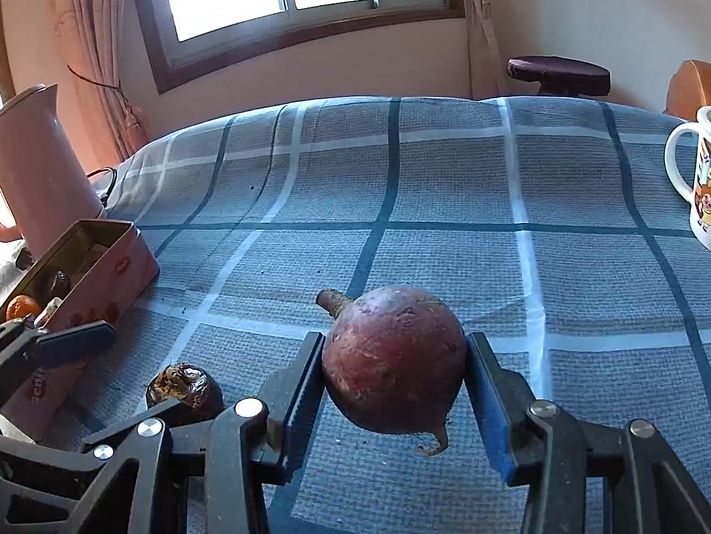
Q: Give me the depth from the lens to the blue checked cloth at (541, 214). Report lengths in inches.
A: I'd say 9.8 in.
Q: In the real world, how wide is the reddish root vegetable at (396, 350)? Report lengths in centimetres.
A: Best guess: 4.1 cm.
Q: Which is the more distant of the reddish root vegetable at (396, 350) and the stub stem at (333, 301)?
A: Looks like the stub stem.
